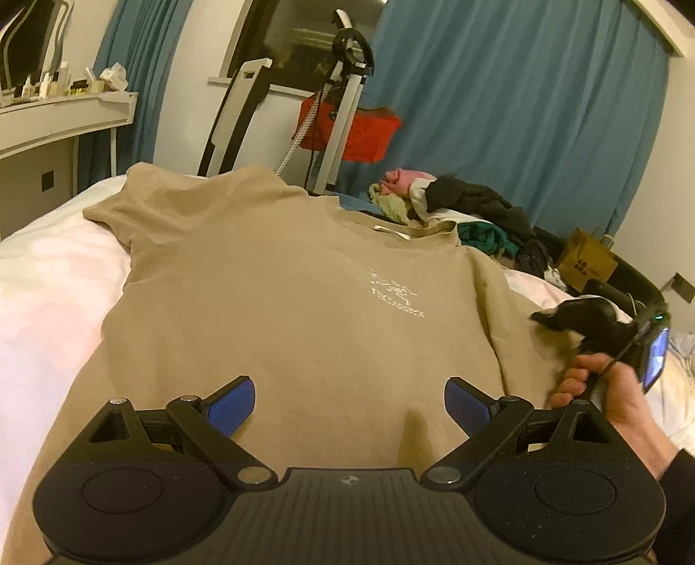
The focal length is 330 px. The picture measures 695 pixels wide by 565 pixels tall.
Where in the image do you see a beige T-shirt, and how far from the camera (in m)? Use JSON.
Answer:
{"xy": [282, 304], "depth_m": 0.253}

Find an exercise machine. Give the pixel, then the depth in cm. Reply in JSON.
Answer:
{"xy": [343, 100], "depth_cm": 79.8}

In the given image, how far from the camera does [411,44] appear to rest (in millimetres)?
1067

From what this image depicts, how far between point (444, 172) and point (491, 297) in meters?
1.238

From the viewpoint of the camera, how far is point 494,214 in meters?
1.072

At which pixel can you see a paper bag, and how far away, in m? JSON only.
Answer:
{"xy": [587, 261], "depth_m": 1.337}

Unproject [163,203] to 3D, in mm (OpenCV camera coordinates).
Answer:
(-208, -111, 306)

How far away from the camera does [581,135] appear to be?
1.232 m

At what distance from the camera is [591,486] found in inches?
1.78

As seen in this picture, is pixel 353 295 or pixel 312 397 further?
pixel 353 295

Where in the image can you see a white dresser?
[65, 117]

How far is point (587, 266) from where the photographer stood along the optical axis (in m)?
1.341

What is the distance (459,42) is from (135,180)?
145.7cm

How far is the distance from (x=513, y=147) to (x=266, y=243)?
1505 millimetres

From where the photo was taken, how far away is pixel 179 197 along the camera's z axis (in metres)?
0.313

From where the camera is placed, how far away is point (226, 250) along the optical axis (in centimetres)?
28.6

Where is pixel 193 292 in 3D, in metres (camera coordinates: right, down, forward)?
(-0.124, -0.009, 0.234)

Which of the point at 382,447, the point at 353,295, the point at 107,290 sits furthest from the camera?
the point at 353,295

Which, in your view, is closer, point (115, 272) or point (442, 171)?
point (115, 272)

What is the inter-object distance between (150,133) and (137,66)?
16.08 inches

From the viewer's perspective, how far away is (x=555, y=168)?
4.333ft
